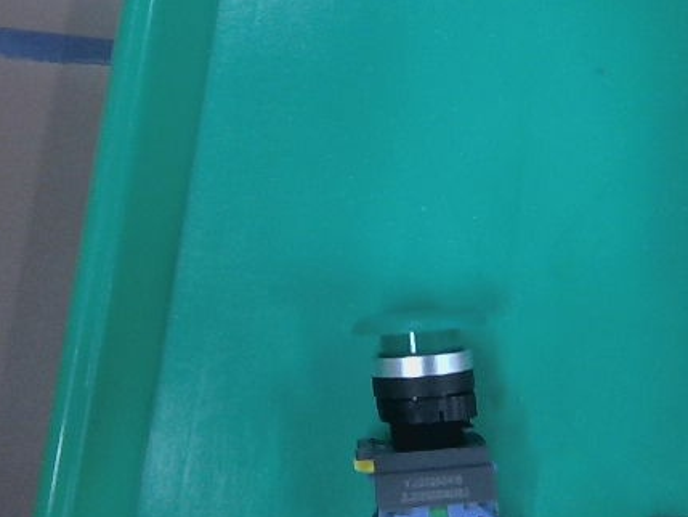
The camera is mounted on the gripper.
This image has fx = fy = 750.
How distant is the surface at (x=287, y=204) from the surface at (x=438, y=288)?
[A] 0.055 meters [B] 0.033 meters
A

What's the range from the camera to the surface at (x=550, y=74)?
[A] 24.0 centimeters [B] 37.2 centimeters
A

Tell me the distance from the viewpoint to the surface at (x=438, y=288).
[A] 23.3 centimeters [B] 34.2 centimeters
A

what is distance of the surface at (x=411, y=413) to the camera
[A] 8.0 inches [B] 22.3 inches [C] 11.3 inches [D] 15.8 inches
A

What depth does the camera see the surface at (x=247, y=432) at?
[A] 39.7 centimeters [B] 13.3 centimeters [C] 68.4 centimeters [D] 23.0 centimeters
D

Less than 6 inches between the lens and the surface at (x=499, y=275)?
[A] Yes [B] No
B

